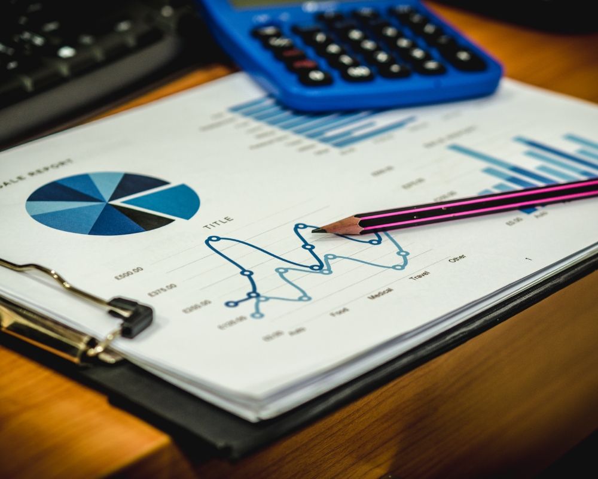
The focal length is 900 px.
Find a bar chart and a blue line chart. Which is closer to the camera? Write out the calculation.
Bar chart: pixel (325, 123), depth: about 44.4 cm
Blue line chart: pixel (300, 267), depth: about 33.5 cm
Comparison: 33.5 < 44.4
Closer to the camera: blue line chart
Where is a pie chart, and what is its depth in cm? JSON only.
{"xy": [111, 204], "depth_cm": 36.8}
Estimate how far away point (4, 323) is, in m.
0.317
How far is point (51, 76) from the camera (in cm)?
42.9
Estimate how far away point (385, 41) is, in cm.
48.6
